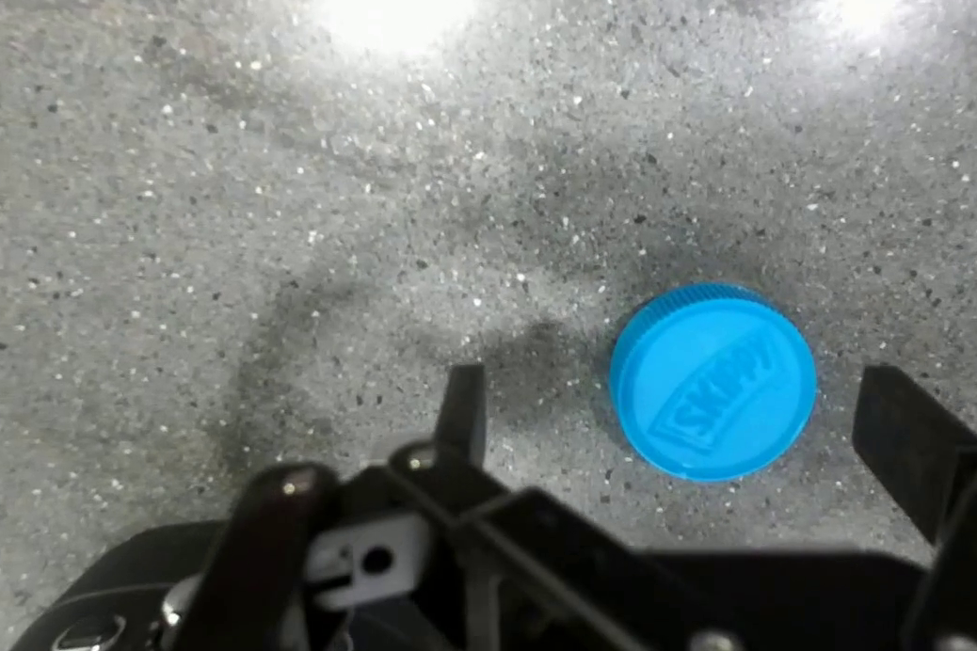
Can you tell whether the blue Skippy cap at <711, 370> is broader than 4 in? no
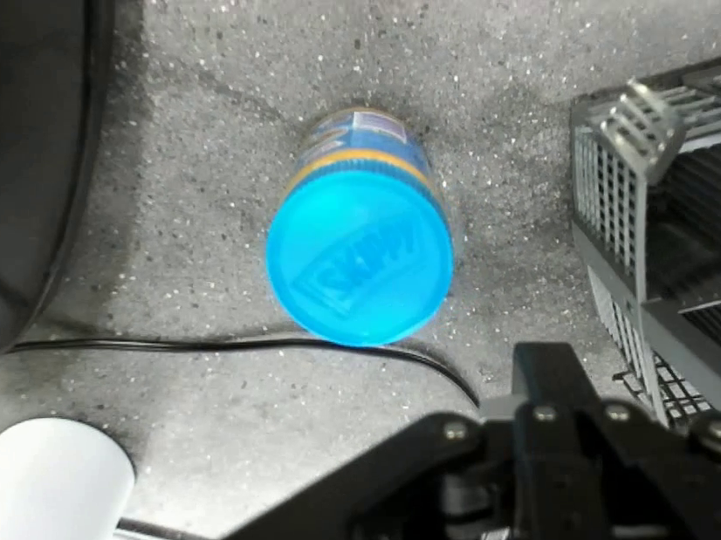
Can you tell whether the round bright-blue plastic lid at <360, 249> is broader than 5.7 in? no
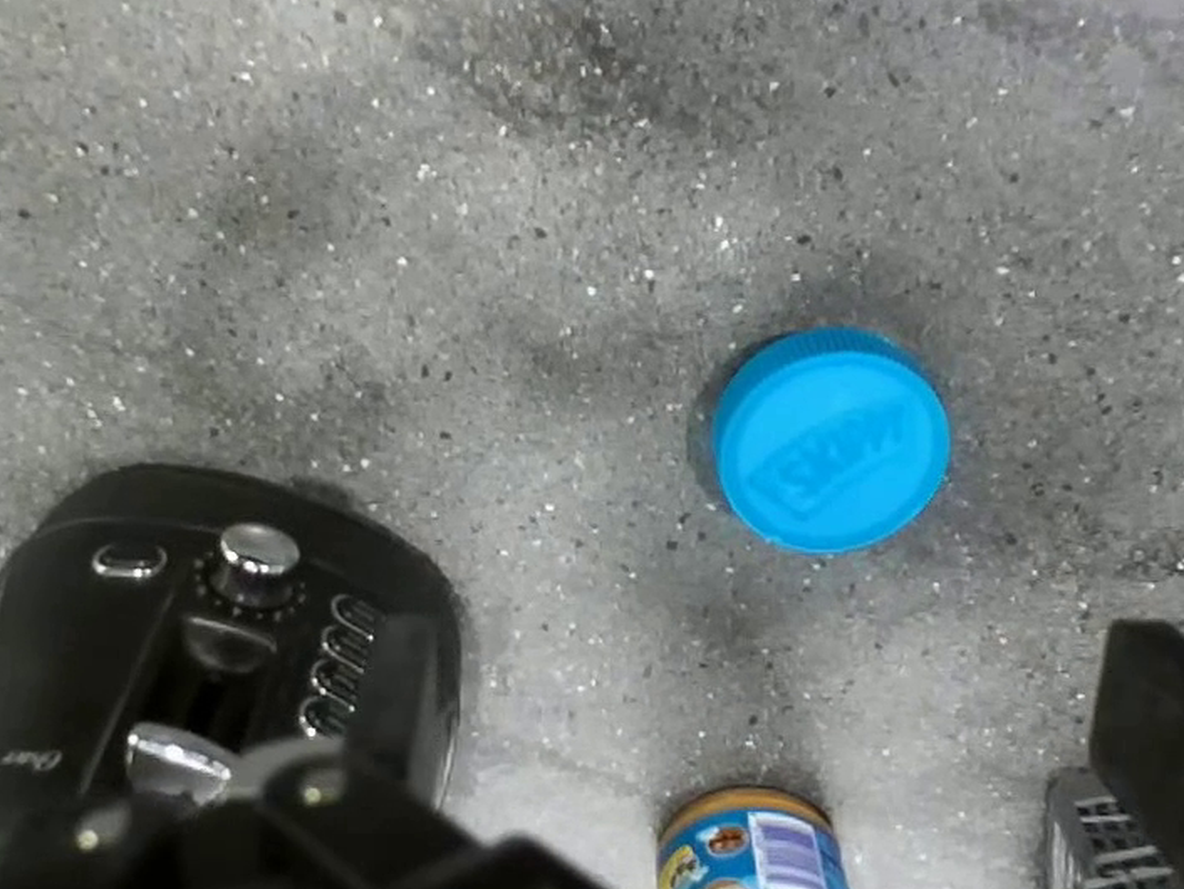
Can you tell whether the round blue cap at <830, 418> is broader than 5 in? no
